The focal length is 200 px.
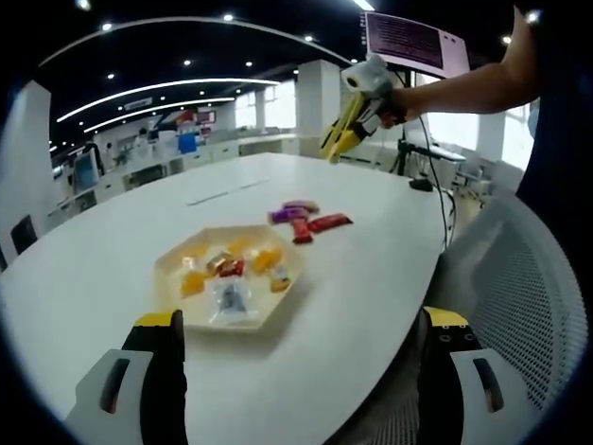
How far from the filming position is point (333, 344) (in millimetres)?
172

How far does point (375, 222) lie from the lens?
40.2cm

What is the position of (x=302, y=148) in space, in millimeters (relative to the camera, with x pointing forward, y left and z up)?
(3685, -106, 1432)

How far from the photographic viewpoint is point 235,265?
26.1 cm

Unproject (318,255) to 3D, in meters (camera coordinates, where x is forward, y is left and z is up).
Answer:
(0.311, -0.034, -0.051)

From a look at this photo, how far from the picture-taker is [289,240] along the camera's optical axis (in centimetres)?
34.6

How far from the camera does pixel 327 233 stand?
36.8cm

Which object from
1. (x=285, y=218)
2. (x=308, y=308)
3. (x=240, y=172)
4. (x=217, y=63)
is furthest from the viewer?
(x=217, y=63)

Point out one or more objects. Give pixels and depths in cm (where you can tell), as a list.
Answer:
- large white oval table (95, 240)
- cream hexagonal tray (164, 269): 24.2 cm
- purple bar (287, 217): 41.1 cm
- grey mesh chair (521, 278)

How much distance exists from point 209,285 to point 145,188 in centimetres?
87.0

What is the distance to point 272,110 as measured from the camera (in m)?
4.996

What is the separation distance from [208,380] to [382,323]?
0.628 feet

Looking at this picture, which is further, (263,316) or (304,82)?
(304,82)

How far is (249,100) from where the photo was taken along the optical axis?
5028 millimetres

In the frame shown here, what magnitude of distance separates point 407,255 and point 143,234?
1.828 feet

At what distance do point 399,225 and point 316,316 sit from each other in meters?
0.285

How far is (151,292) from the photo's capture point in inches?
8.83

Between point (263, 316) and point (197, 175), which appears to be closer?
point (263, 316)
